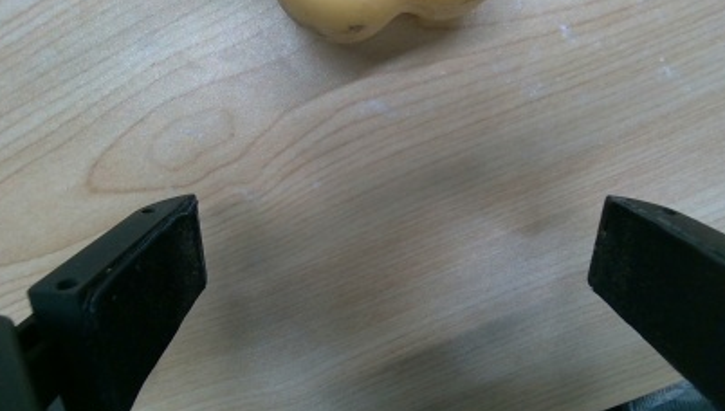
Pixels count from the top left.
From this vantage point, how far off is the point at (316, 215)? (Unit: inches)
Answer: 4.3 inches
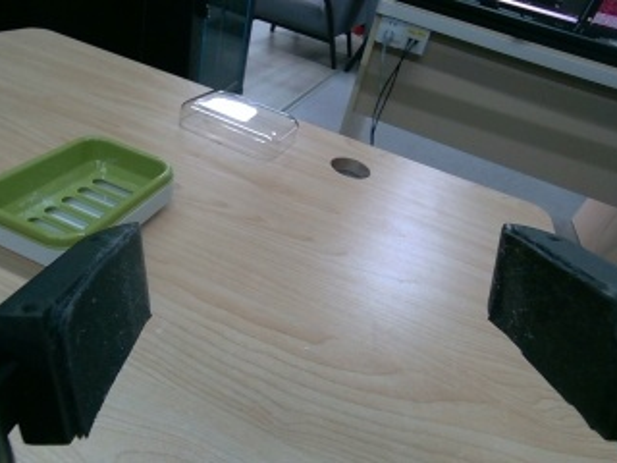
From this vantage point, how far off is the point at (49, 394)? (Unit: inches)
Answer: 2.4 inches
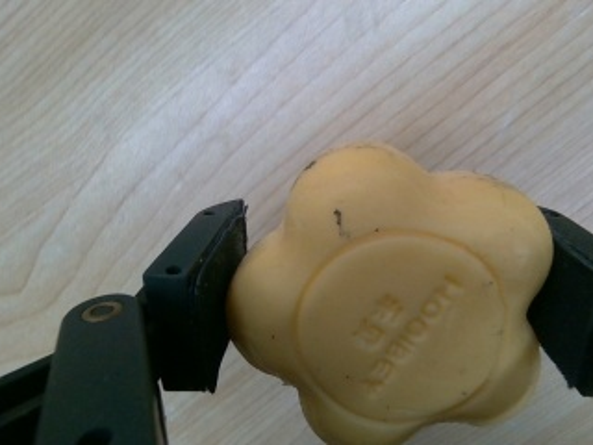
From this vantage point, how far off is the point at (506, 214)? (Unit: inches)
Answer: 2.5 inches
